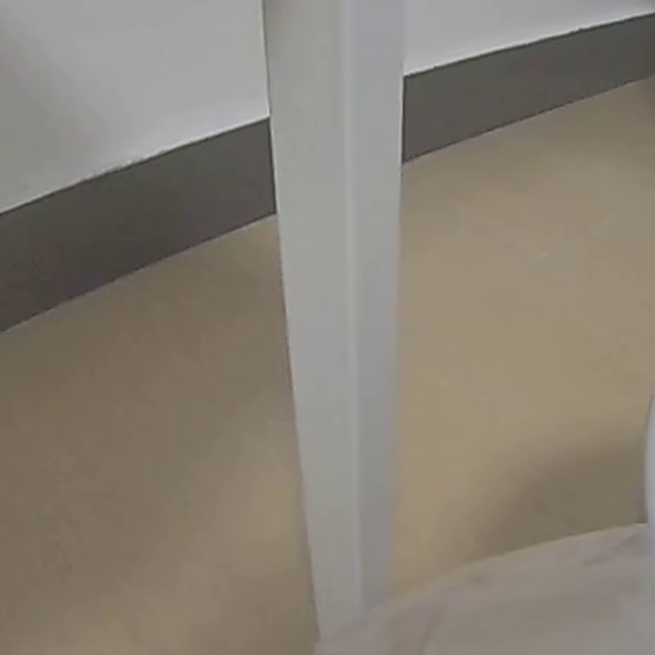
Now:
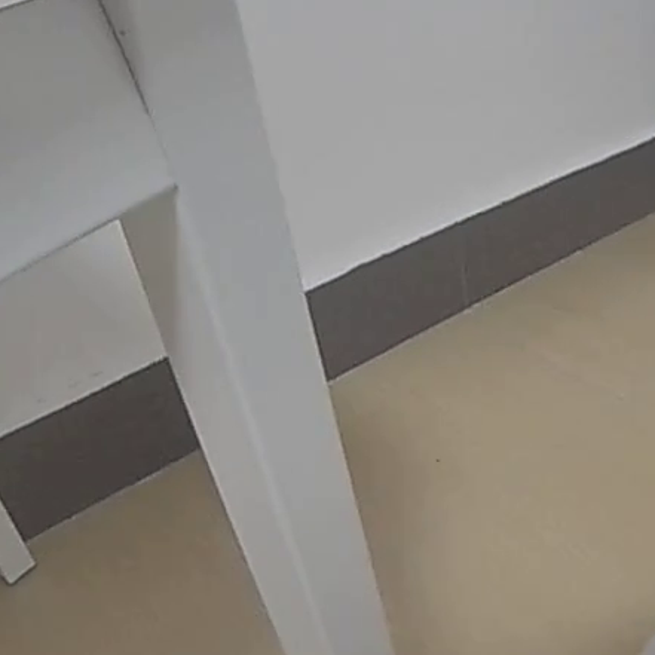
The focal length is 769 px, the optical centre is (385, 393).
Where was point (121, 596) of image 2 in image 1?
[41, 415]
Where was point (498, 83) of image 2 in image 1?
out of view
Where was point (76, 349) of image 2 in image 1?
[7, 159]
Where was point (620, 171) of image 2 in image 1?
[547, 58]
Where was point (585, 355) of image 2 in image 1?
[508, 220]
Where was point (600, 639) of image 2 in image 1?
[530, 465]
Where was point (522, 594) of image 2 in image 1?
[453, 422]
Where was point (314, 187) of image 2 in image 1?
[261, 23]
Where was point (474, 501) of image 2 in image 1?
[403, 338]
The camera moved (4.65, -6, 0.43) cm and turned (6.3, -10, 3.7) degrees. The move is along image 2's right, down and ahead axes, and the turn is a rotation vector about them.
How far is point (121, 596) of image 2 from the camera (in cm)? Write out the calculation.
Same point in image 1: (41, 415)
Lens distortion: too large to triangulate
Depth by eye: about 51.7 cm
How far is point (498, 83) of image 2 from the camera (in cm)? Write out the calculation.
Same point in image 1: out of view, so can't triangulate
Depth by eye: about 67.1 cm
